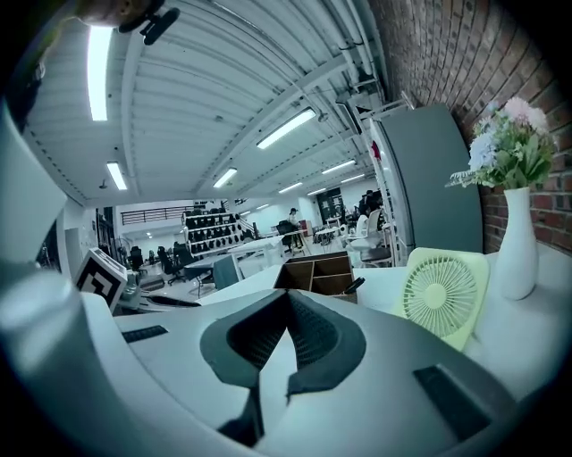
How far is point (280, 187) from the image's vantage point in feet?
14.54

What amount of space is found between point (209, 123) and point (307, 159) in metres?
2.76

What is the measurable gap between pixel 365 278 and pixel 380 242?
1597 mm

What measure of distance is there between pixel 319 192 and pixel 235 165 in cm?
273.9

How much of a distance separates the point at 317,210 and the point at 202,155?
3627 mm

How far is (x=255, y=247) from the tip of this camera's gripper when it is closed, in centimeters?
168.1

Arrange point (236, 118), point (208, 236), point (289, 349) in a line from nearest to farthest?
1. point (289, 349)
2. point (236, 118)
3. point (208, 236)

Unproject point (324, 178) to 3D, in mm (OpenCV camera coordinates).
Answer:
(1221, -1510, 4226)

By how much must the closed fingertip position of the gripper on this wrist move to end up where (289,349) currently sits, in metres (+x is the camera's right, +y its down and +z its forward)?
(0.010, 0.182, 0.095)

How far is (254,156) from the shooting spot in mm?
3268

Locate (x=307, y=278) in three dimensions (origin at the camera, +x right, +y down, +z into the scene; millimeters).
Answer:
(57, 158, 375)

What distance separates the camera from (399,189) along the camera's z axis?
2.168ft

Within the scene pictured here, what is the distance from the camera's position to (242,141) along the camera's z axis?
2.30 meters

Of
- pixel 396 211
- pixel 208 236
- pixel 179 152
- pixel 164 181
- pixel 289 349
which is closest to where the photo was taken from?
pixel 289 349

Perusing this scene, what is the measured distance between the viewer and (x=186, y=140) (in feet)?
6.50

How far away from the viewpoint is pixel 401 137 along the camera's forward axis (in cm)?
58.5

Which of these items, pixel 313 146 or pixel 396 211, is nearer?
pixel 396 211

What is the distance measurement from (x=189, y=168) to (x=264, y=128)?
2.20 meters

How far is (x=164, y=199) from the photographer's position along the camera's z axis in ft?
11.57

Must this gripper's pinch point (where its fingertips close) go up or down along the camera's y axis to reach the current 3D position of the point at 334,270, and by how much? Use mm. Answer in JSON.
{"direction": "down", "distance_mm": 71}

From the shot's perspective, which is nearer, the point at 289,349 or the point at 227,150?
the point at 289,349

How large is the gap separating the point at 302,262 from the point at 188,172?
412.8 cm

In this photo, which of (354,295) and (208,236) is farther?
(208,236)

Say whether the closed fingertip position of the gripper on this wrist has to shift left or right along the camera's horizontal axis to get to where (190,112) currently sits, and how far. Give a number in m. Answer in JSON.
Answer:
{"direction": "left", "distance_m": 1.459}

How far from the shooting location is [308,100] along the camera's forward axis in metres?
1.71

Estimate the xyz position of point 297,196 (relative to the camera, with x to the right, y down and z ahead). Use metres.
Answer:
(0.318, -0.897, 4.369)

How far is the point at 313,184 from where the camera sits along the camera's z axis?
14.385 feet
